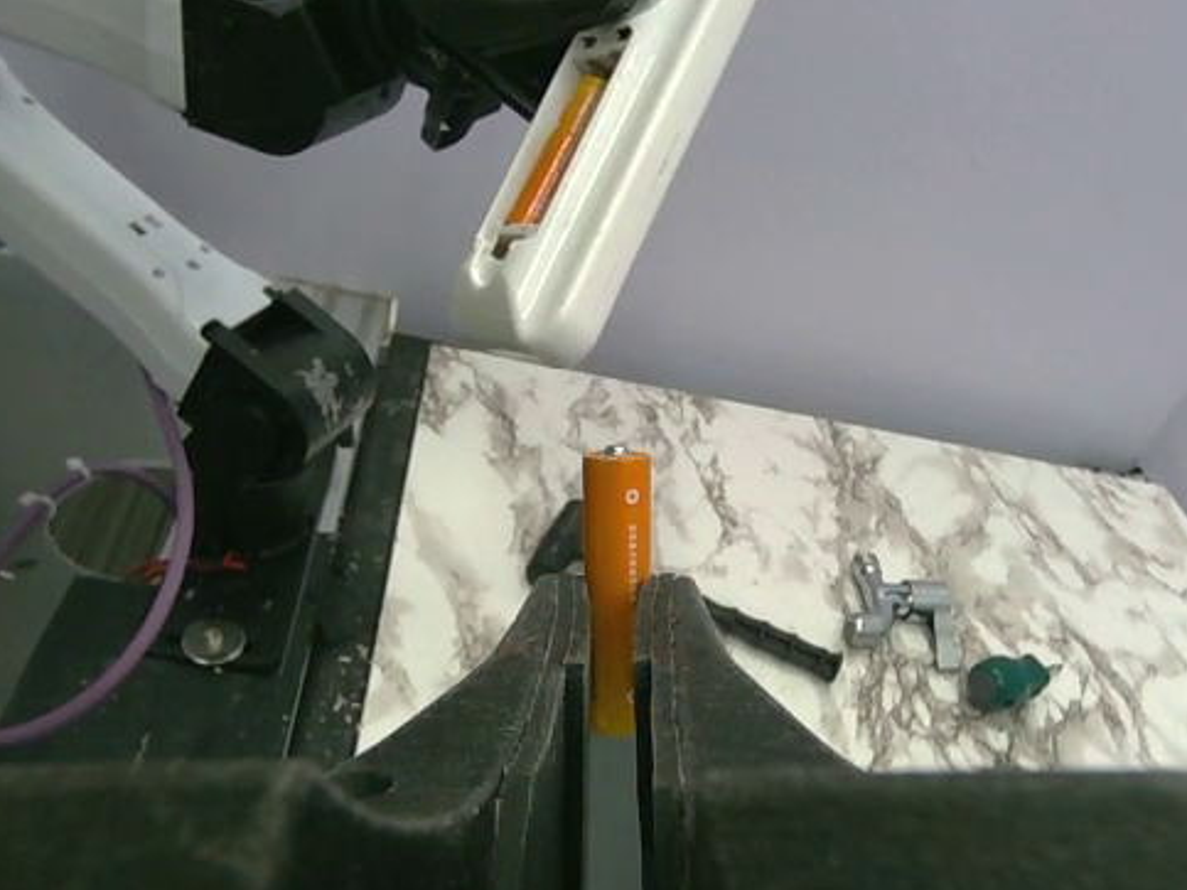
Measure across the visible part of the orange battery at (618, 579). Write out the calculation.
Real span: about 4.1 cm
Opposite edges: (618, 446), (618, 736)
Apparent span = 736 - 446 = 290 px
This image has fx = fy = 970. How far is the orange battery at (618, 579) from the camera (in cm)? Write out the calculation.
Distance = focal length * real span / apparent span = 970 * 4.1 / 290 = 13.7 cm
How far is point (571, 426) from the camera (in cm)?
73.6
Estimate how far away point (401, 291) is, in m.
0.795
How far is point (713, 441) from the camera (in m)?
0.775
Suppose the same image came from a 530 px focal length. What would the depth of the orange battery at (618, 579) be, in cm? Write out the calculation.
Distance = focal length * real span / apparent span = 530 * 4.1 / 290 = 7.5 cm
